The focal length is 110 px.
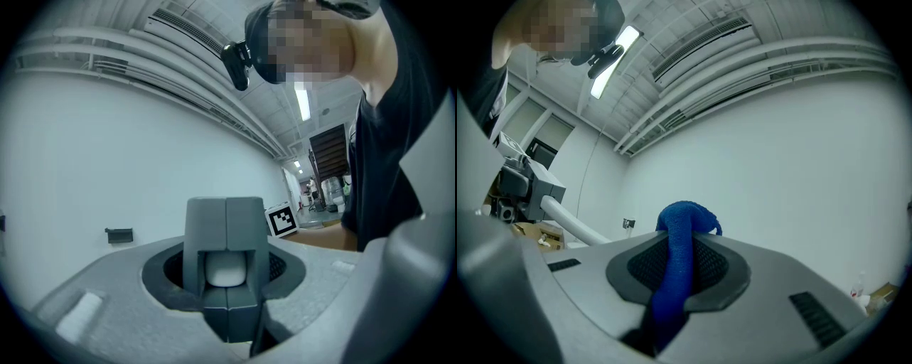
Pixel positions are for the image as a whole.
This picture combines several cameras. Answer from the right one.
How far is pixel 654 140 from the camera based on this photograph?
6.290 feet

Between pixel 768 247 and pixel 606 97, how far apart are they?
2.817 m

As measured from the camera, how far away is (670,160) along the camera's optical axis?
1.421 metres

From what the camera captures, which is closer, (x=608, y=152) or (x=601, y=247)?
(x=601, y=247)

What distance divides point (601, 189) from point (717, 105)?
2.626 meters

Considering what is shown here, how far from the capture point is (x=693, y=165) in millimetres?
1107

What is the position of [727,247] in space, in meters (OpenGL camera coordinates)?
(0.031, -0.049, -0.065)

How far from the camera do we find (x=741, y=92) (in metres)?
1.015

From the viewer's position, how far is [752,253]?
0.198 ft

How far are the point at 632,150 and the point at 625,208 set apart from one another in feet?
5.200

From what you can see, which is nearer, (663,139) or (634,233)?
(634,233)

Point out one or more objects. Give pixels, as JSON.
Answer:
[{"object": "handle", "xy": [574, 228]}]

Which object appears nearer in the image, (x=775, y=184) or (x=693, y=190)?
(x=775, y=184)

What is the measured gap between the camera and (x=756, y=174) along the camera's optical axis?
26.39 inches

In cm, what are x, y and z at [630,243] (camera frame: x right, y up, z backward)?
(-4.0, -4.9, -6.9)

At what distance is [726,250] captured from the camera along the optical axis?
0.063 meters

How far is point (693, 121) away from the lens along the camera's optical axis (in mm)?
1495

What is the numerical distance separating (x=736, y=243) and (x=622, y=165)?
9.434 feet
